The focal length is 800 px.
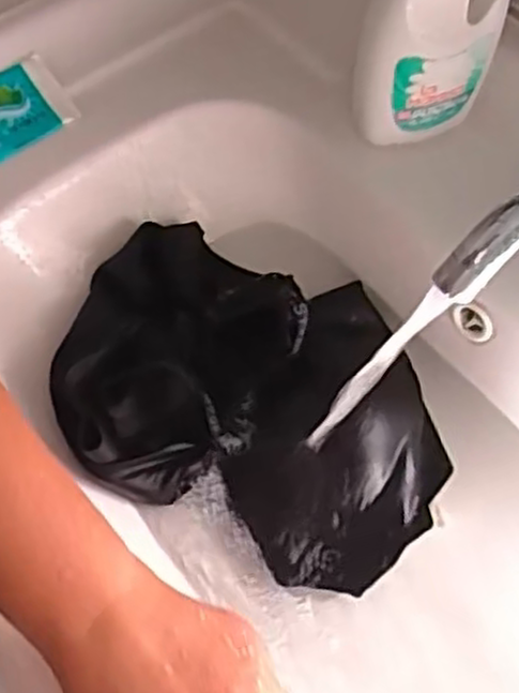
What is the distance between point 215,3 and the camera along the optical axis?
574 millimetres

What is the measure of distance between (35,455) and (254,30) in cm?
38.1

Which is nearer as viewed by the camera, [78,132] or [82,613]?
[82,613]

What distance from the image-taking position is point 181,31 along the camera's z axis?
567mm

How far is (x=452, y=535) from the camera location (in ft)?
1.65

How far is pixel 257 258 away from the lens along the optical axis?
1.935 ft

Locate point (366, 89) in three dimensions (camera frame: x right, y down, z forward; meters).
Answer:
(0.064, -0.155, 0.481)

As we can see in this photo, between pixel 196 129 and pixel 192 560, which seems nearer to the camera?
pixel 192 560

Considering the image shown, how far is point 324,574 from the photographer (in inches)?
18.83

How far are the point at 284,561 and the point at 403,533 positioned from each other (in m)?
0.07

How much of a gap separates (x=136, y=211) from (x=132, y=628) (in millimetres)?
305

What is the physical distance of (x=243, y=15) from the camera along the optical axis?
576 mm

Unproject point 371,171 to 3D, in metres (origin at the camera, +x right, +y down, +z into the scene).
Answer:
(0.077, -0.122, 0.559)

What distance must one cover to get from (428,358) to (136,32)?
307 mm

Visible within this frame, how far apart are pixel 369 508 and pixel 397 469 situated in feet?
0.10

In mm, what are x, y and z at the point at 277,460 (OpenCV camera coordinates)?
(10, 69, 494)

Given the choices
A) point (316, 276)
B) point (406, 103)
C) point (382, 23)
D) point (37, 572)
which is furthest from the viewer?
point (316, 276)

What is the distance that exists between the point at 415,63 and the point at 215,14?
0.599ft

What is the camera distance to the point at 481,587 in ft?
1.61

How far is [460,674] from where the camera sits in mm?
468

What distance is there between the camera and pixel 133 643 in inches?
12.67

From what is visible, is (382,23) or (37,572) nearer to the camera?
(37,572)

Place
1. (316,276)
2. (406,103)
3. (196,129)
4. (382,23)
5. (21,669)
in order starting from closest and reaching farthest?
1. (21,669)
2. (382,23)
3. (406,103)
4. (196,129)
5. (316,276)
